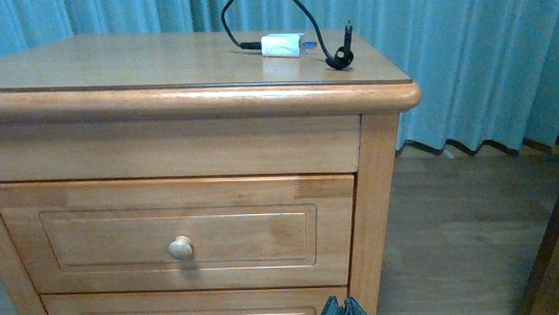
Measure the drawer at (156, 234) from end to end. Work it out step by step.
Real size ≈ 36.9 cm
Opposite edges: (14, 238), (351, 230)
Apparent size = √((351 − 14)² + (238 − 230)²) = 337 px
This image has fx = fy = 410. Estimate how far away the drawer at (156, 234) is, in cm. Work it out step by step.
Distance = focal length × real size / apparent size = 410 × 36.9 / 337 = 44.9 cm
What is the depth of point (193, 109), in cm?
36.7
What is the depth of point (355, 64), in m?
0.435
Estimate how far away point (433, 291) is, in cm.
84.9
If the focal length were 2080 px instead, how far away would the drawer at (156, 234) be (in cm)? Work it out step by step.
Distance = focal length × real size / apparent size = 2080 × 36.9 / 337 = 227.8 cm
